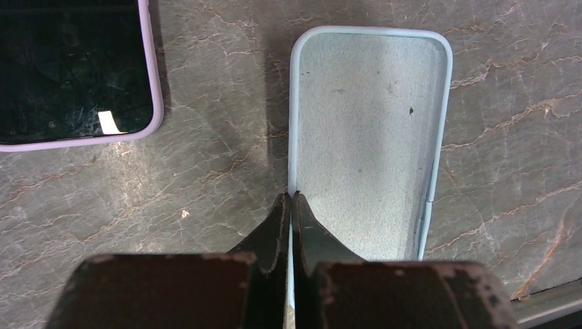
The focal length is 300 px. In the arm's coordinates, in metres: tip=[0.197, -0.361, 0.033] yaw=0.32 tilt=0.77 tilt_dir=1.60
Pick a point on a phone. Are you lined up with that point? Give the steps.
Phone: at (82, 90)
Going straight down, the gripper lands at: (281, 191)
Offset right in the picture ~ -0.091 m
Offset up in the picture ~ 0.053 m
Picture right, in the arm's axes = (cos(yaw), sin(yaw)) = (cos(0.32), sin(0.32)) = (0.949, 0.315)
Picture up, in the arm's axes = (-sin(yaw), cos(yaw)) = (-0.315, 0.949)
Move = offset right * picture right + offset up * picture up = -0.091 * (0.949, 0.315) + 0.053 * (-0.315, 0.949) = (-0.103, 0.022) m
New position = tip + move = (0.197, -0.361) + (-0.103, 0.022) = (0.094, -0.339) m
Length of the move = sqrt((-0.103)**2 + 0.022**2) = 0.105 m
Lined up (within 0.02 m)? 0.105 >= 0.02, so no
